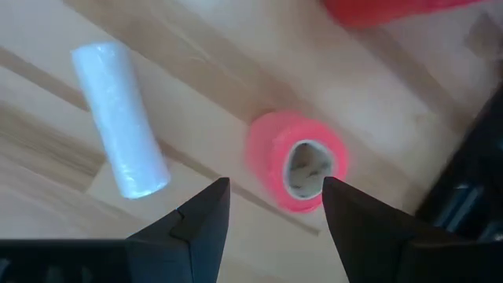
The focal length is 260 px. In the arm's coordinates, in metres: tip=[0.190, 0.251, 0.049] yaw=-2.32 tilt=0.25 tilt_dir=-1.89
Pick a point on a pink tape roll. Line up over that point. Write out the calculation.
Pink tape roll: at (295, 149)
Going straight down, the gripper lands at: (265, 170)
Error right in the picture ≈ 0.014 m
Error up in the picture ≈ 0.010 m
Picture right, in the arm's axes = (cos(yaw), sin(yaw)) = (cos(-2.32), sin(-2.32)) = (-0.681, -0.732)
Picture up, in the arm's axes = (-sin(yaw), cos(yaw)) = (0.732, -0.681)
Move = error right * picture right + error up * picture up = 0.014 * (-0.681, -0.732) + 0.010 * (0.732, -0.681) = (-0.002, -0.017) m
New position = tip + move = (0.190, 0.251) + (-0.002, -0.017) = (0.188, 0.234) m
Length of the move = sqrt((-0.002)^2 + (-0.017)^2) = 0.017 m
Lined up before moving (within 0.02 m)? 0.017 < 0.02, so yes
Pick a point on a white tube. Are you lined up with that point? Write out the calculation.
White tube: at (102, 63)
Going straight down, the gripper lands at: (265, 170)
Error right in the picture ≈ -0.076 m
Error up in the picture ≈ 0.051 m
Picture right, in the arm's axes = (cos(yaw), sin(yaw)) = (cos(-2.32), sin(-2.32)) = (-0.681, -0.732)
Picture up, in the arm's axes = (-sin(yaw), cos(yaw)) = (0.732, -0.681)
Move = error right * picture right + error up * picture up = -0.076 * (-0.681, -0.732) + 0.051 * (0.732, -0.681) = (0.089, 0.021) m
New position = tip + move = (0.190, 0.251) + (0.089, 0.021) = (0.279, 0.272) m
Length of the move = sqrt(0.089^2 + 0.021^2) = 0.091 m
Lined up (within 0.02 m)? 0.091 >= 0.02, so no
